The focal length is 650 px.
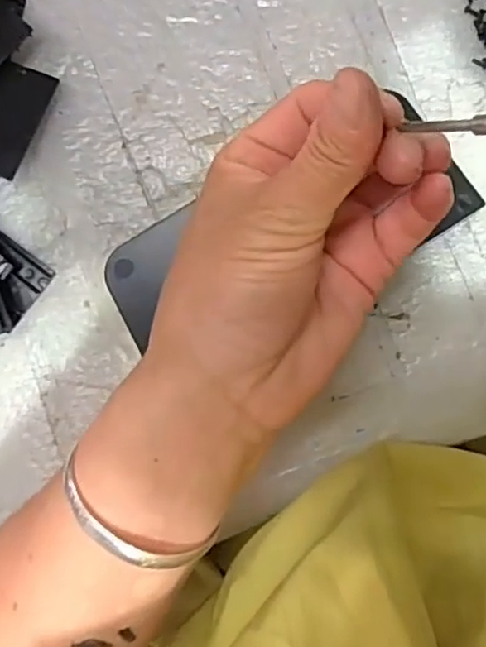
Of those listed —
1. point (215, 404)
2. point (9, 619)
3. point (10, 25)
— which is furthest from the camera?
point (10, 25)

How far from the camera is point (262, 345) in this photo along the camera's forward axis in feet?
0.62

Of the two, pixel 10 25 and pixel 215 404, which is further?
pixel 10 25

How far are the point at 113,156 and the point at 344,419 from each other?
166 mm

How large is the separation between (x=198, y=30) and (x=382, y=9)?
0.304ft

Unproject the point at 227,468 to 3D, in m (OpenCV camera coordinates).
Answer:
(-0.004, 0.044, 0.210)

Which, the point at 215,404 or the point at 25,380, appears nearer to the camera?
the point at 215,404

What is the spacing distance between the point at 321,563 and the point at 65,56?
9.97 inches

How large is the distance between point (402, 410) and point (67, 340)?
16.2 cm

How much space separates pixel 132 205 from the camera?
12.32 inches

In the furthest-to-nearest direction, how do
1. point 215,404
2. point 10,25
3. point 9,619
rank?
point 10,25, point 9,619, point 215,404

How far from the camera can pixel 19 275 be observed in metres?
0.31

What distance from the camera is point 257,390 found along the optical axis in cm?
19.7

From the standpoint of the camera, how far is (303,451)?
1.011 feet

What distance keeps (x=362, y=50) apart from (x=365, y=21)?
15 mm

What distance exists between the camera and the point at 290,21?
30.4 centimetres

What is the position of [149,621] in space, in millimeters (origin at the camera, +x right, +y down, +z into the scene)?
(-31, 99, 238)

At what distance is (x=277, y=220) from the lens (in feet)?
0.58

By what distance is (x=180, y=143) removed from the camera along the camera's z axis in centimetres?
30.8

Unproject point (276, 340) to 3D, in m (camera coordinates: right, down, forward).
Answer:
(0.010, 0.004, 0.191)

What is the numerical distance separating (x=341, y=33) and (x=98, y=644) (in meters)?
0.27

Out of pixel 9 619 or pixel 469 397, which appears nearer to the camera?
pixel 9 619

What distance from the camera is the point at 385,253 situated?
0.21 m
